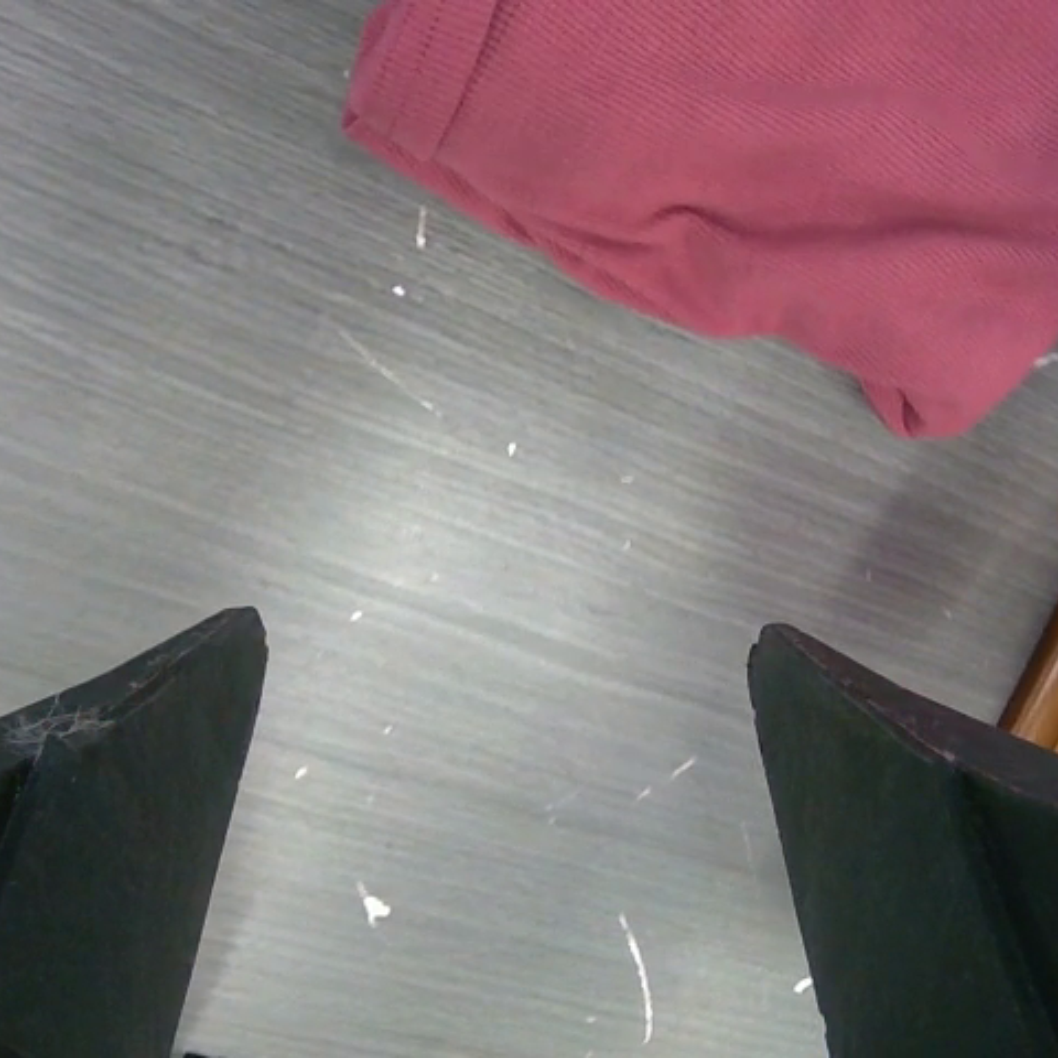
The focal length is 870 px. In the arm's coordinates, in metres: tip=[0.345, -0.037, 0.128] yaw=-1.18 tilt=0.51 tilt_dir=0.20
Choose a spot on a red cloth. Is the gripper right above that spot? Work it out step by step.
Red cloth: at (898, 186)
Where the gripper would land: (467, 446)
Offset right in the image ≈ 0.100 m
Offset up in the image ≈ 0.075 m
Image right, in the arm's axes = (cos(yaw), sin(yaw)) = (cos(-1.18), sin(-1.18)) = (0.381, -0.925)
Image up, in the arm's axes = (-sin(yaw), cos(yaw)) = (0.925, 0.381)
Move = offset right × image right + offset up × image up = 0.100 × (0.381, -0.925) + 0.075 × (0.925, 0.381) = (0.107, -0.064) m
New position = tip + move = (0.345, -0.037) + (0.107, -0.064) = (0.452, -0.101) m
Distance to move = √(0.107² + (-0.064)²) = 0.125 m
Lined up (within 0.02 m)? 0.125 ≥ 0.02, so no
